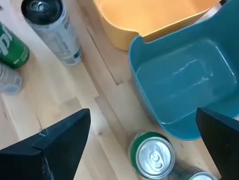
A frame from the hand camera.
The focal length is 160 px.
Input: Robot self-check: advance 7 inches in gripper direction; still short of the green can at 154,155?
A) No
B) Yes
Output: A)
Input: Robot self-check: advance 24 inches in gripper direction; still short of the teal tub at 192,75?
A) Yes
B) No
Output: B)
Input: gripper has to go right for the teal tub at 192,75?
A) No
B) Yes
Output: B)
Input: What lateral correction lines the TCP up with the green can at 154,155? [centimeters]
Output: Right by 1.9 centimeters.
